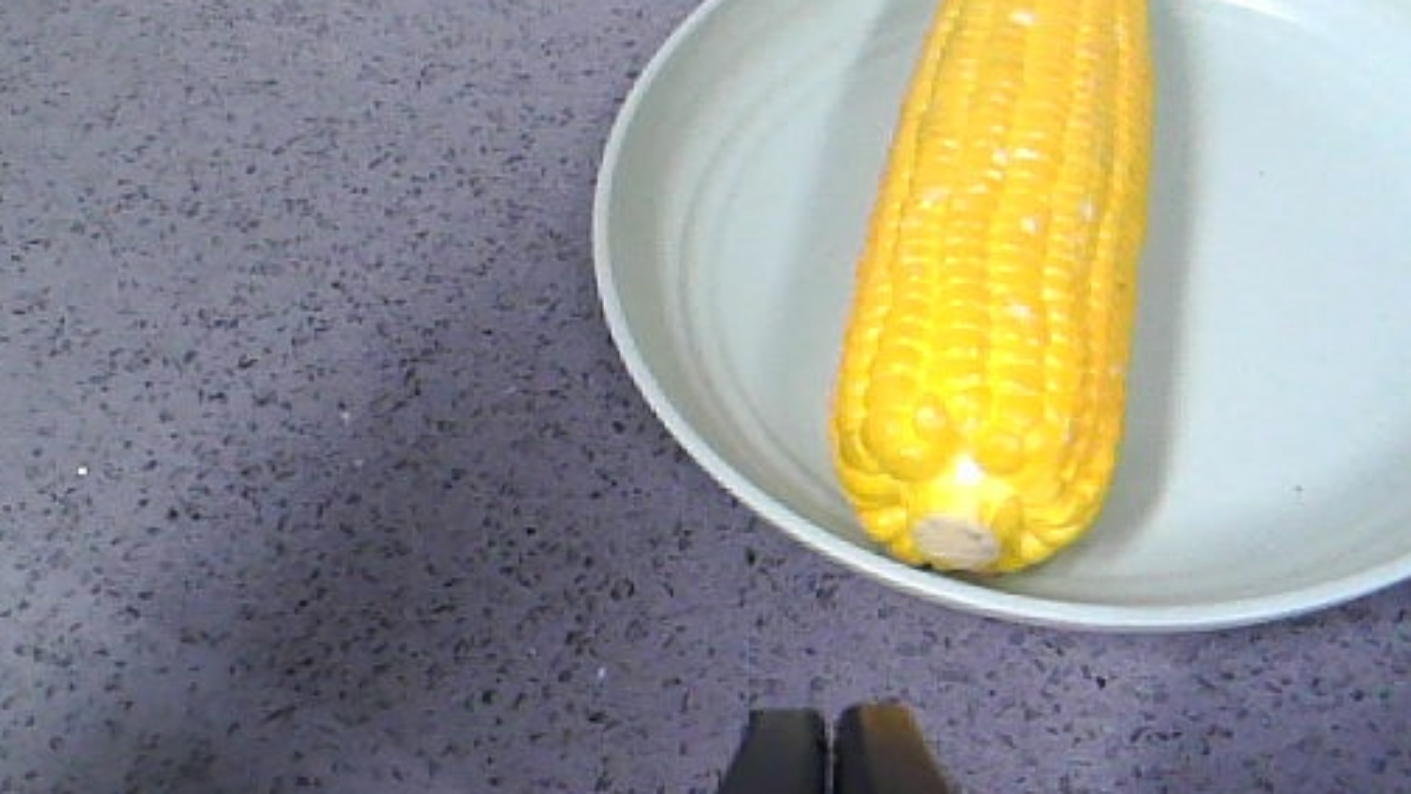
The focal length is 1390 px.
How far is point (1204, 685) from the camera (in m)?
0.232
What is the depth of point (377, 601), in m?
0.250
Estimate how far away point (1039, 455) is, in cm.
21.2
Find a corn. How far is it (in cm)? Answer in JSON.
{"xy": [980, 397], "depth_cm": 21.2}
